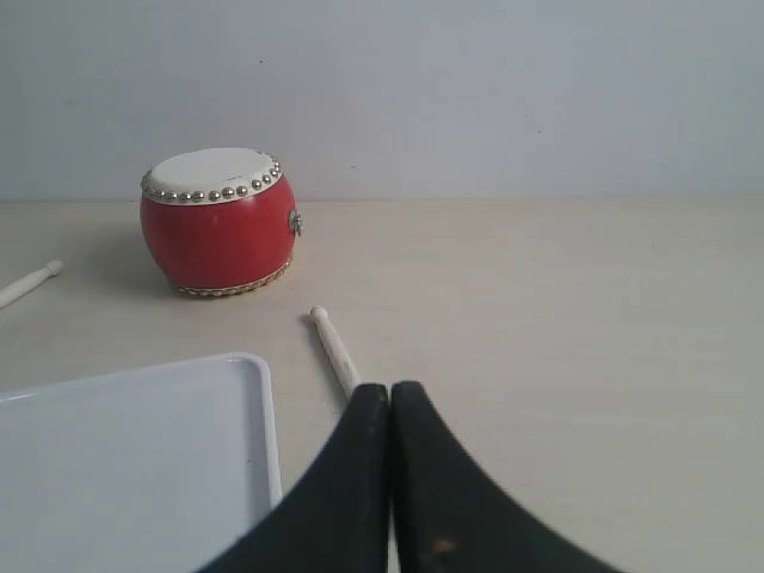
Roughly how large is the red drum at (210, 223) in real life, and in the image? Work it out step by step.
True size ≈ 13.4 cm
Edge pixels: (149, 246), (291, 194)
Size in the image = √((291 - 149)² + (246 - 194)²) = 151 px
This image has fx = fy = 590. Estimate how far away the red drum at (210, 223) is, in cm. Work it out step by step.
Distance = focal length · true size / size in the image = 590 · 13.4 / 151 = 52.4 cm
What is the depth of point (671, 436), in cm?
37.1
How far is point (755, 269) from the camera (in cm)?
54.0
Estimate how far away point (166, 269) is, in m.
0.528
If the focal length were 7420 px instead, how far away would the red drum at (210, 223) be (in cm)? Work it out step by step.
Distance = focal length · true size / size in the image = 7420 · 13.4 / 151 = 658.5 cm
